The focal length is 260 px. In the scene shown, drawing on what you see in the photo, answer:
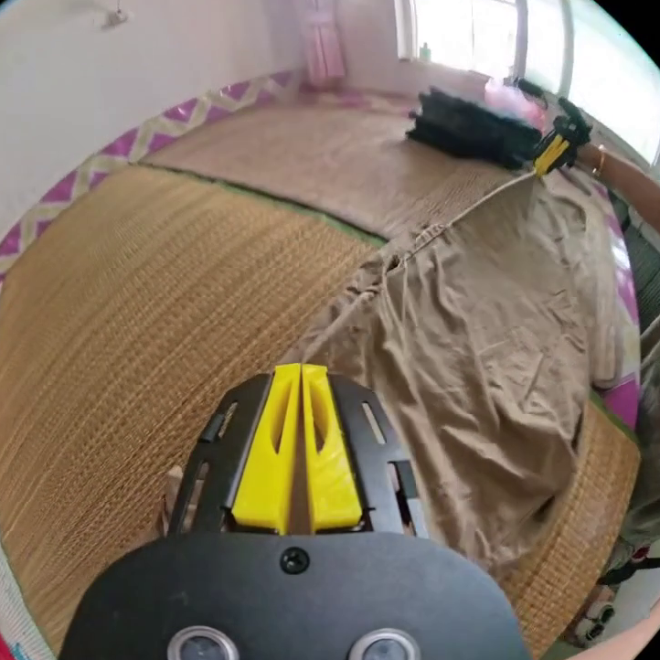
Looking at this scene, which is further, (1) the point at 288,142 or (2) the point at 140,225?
(1) the point at 288,142

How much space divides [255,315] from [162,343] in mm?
212

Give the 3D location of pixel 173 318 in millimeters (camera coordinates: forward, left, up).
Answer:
(501, 340, 33)

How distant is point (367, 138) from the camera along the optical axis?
102.3 cm

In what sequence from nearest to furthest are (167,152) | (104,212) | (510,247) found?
1. (510,247)
2. (104,212)
3. (167,152)

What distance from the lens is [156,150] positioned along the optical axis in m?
1.412

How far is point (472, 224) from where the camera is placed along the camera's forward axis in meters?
0.623

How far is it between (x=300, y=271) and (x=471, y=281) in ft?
1.195

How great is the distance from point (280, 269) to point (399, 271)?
25.0 cm

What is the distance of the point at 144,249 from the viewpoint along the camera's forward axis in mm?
660

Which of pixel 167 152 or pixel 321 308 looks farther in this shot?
pixel 167 152

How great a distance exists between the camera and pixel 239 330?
47.3 centimetres

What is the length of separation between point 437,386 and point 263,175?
0.888 metres

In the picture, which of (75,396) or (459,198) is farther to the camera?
(459,198)

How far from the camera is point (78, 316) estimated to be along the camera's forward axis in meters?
0.539

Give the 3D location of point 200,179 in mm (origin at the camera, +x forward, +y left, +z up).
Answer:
(898, 512, 641)

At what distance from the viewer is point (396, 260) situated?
1.755ft

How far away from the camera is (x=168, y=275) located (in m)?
0.578

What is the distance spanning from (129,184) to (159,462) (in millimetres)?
1517

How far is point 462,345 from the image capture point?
42.1 cm

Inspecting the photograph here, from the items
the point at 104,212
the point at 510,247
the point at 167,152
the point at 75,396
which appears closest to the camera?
the point at 75,396

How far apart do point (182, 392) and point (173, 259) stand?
402 millimetres

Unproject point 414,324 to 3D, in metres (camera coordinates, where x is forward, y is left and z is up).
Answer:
(0.446, -0.149, 0.011)
